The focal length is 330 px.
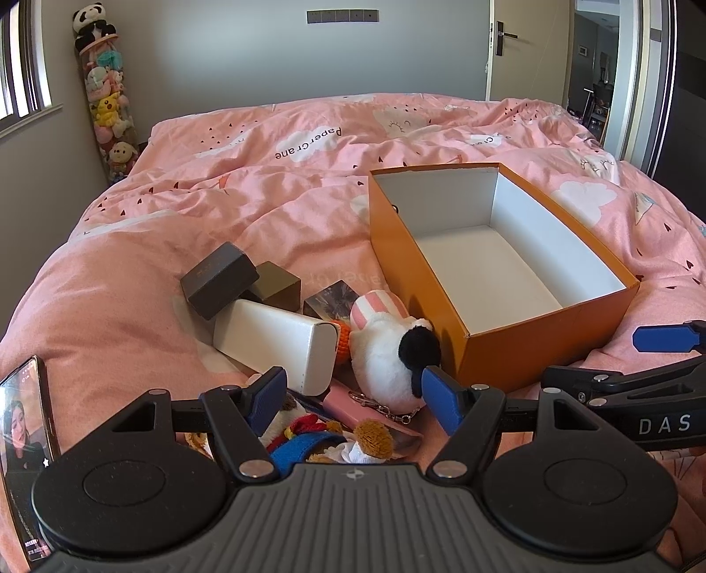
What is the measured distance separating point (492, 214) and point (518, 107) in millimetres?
757

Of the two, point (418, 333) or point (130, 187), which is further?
point (130, 187)

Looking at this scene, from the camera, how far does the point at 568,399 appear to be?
0.264ft

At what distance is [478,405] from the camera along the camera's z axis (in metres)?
0.09

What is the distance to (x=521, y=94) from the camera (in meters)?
1.35

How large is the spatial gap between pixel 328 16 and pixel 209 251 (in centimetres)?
140.9

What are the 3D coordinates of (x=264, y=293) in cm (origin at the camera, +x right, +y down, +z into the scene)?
(-9.5, -0.4, 33.2)

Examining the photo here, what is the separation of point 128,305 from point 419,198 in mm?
381

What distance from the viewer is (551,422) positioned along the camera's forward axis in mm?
70

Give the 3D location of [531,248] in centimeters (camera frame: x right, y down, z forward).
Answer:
(24.3, -6.9, 40.8)

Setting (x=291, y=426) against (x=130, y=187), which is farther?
(x=130, y=187)

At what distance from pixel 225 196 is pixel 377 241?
280 millimetres

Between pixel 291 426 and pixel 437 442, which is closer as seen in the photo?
pixel 291 426

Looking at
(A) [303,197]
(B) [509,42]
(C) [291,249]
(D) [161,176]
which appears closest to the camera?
(C) [291,249]

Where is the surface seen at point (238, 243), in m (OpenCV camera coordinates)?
(-0.159, -0.074, 0.426)

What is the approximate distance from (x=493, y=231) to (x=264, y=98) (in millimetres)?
1339

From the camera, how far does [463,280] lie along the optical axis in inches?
16.22

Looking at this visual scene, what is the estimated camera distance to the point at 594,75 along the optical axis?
1.81 m

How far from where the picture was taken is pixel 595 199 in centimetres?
36.1

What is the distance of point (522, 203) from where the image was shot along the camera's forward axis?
400 millimetres

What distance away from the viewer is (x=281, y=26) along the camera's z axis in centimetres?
107.5

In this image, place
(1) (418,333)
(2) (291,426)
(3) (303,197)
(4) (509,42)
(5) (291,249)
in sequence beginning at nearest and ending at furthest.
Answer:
(2) (291,426), (1) (418,333), (5) (291,249), (3) (303,197), (4) (509,42)

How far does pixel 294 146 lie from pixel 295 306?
46.4 centimetres
